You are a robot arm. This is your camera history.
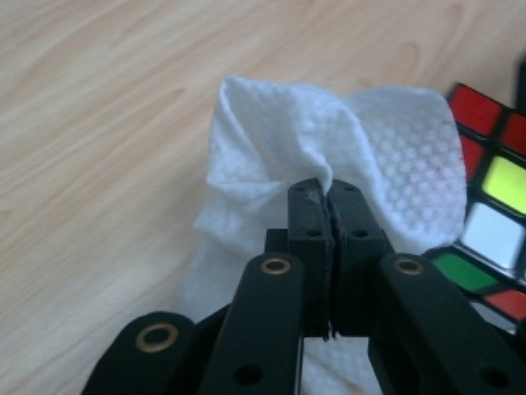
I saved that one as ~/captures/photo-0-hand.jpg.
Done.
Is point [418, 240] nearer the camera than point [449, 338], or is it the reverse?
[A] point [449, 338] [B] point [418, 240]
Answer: A
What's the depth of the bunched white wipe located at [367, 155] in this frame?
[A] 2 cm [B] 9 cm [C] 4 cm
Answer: B
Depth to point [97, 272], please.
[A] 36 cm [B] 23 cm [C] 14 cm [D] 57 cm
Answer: C
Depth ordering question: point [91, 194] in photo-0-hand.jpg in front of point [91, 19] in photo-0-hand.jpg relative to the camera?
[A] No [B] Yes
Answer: B
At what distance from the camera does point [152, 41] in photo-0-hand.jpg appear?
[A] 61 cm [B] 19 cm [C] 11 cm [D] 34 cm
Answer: B
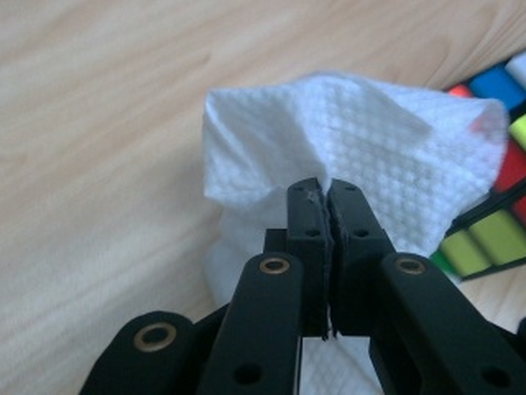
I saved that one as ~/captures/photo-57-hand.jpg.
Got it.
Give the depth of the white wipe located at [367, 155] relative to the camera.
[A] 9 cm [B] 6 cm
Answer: A
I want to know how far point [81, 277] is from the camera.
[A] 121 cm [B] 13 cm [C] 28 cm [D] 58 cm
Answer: B
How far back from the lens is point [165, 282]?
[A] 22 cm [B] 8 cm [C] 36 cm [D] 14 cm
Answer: D
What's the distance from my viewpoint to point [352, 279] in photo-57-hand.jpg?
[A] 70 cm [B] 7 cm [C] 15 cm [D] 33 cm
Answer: B
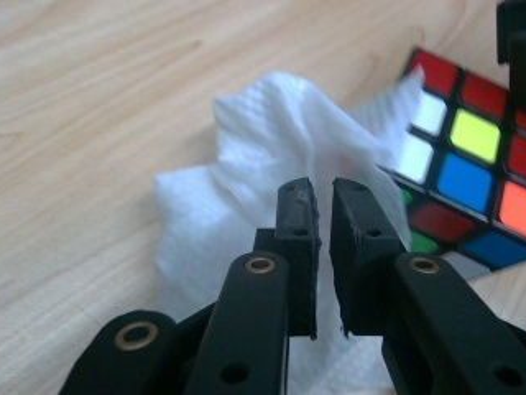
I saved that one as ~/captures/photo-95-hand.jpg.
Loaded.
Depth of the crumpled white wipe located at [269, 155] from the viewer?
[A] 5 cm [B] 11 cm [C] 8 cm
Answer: B
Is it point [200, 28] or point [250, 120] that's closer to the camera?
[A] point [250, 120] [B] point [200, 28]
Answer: A
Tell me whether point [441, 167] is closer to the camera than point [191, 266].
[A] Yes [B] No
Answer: A
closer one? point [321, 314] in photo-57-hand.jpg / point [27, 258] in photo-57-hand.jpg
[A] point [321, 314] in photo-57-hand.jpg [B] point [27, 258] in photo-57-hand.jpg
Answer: A
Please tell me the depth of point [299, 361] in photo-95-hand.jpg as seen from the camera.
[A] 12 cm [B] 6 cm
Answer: A
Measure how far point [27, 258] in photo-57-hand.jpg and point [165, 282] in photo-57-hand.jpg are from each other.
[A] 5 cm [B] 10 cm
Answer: A
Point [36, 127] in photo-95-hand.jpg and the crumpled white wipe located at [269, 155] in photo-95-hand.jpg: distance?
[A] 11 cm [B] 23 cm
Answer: A
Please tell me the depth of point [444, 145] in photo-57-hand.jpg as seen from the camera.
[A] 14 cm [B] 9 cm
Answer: B
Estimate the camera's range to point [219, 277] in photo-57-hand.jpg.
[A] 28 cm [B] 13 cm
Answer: B
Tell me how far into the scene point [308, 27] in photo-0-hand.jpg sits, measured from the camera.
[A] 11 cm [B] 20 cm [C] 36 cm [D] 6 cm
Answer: B
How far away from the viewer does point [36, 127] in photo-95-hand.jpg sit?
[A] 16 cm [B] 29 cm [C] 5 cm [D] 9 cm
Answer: A
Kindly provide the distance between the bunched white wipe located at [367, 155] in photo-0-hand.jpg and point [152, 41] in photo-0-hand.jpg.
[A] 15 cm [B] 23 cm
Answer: A
